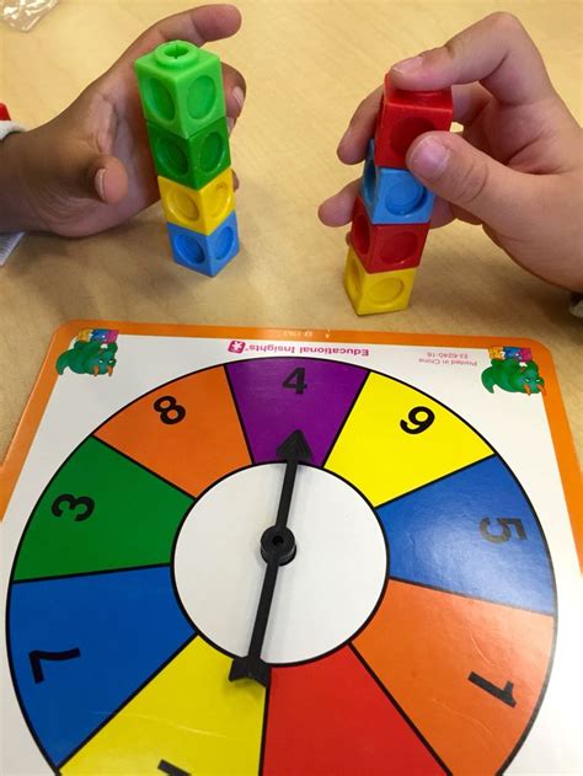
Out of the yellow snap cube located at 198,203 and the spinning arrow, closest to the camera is the spinning arrow.
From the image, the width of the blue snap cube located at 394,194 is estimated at 1.8 centimeters.
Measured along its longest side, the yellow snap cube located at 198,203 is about 2.2 centimeters.
